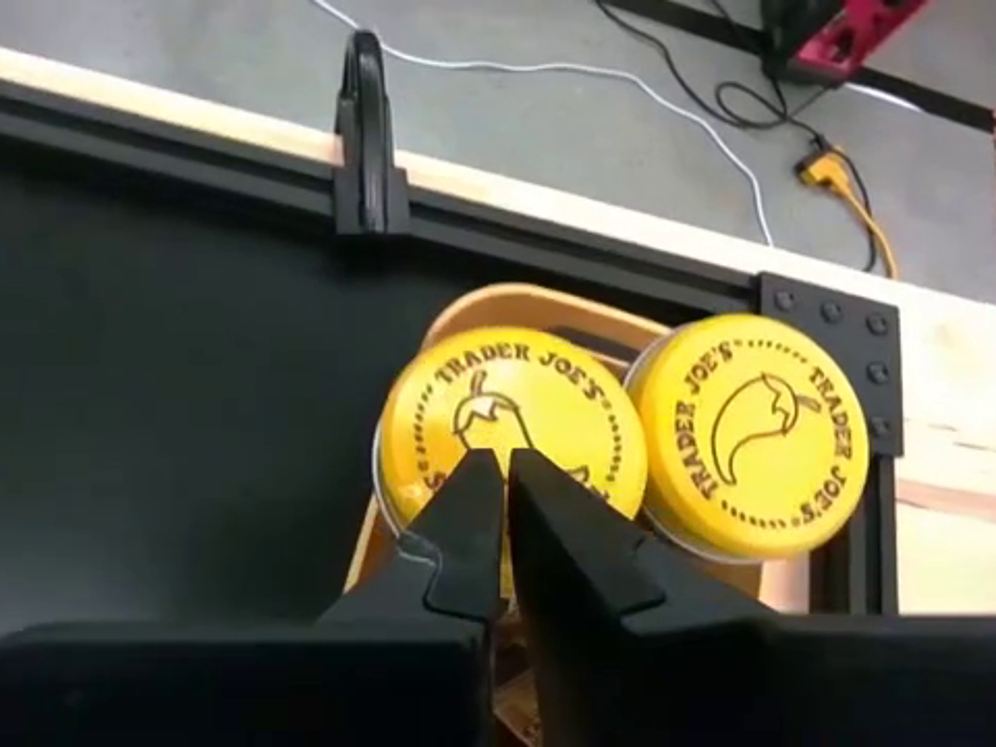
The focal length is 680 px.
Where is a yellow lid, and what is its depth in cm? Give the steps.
Position in the image: (752, 416)
Edges: (733, 316), (769, 556)
Size in pixels = √((769 − 733)² + (556 − 316)²) = 243 px
Real size ≈ 4.6 cm
Depth = focal length × real size / size in pixels = 680 × 4.6 / 243 = 12.9 cm
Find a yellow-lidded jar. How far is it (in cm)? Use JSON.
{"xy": [503, 391], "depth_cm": 11.1}
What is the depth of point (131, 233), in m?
0.232
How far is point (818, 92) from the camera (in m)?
1.460
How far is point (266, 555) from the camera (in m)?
0.213
